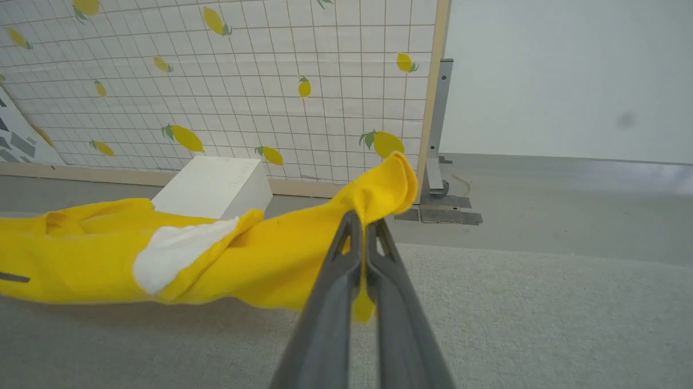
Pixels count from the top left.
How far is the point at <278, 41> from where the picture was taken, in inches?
~23.5 inches.
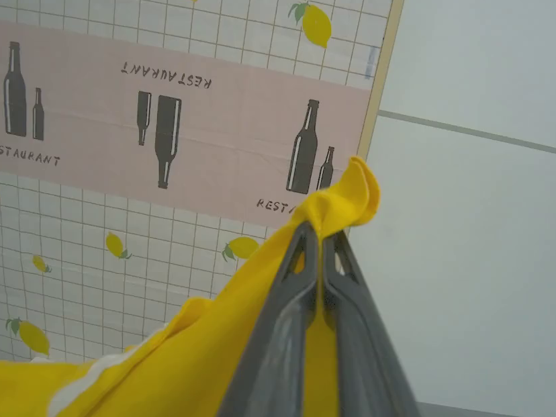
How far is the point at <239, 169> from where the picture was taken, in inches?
~26.0 inches.
